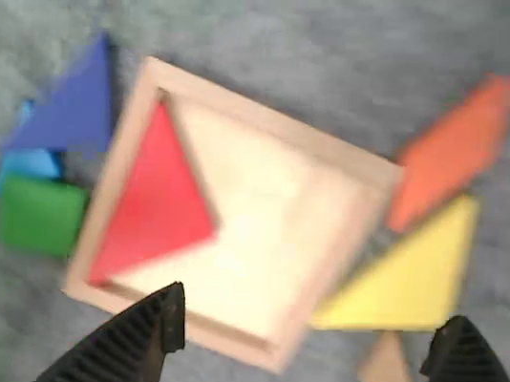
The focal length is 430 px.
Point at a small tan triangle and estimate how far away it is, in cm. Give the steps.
Position in the image: (386, 367)
Edges: (358, 376), (407, 364)
Apparent size = √((407 − 358)² + (376 − 364)²) = 50 px
Actual size ≈ 2.7 cm
Distance = focal length × actual size / apparent size = 430 × 2.7 / 50 = 23.2 cm
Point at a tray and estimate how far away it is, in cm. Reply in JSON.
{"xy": [276, 121], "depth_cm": 18.8}
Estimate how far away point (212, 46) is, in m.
0.182
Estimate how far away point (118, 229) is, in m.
0.209
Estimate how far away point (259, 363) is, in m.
0.230
